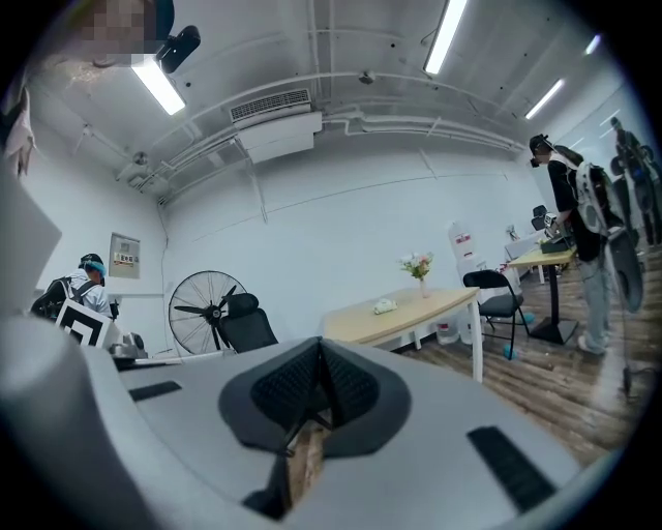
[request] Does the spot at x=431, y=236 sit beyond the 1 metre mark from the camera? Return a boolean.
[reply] True
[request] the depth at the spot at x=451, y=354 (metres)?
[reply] About 1.15 metres from the camera.
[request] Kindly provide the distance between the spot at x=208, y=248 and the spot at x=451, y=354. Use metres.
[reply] About 3.05 metres.
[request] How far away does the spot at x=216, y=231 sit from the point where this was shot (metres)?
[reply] It's roughly 1.82 metres from the lens.
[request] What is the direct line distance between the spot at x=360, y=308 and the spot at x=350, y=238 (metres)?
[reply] It comes to 0.81 metres.
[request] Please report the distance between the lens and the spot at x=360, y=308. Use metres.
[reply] I'd estimate 1.35 metres.
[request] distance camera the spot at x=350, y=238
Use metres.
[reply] Looks like 1.77 metres.
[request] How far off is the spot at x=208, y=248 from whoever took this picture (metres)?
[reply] I'd say 1.79 metres.
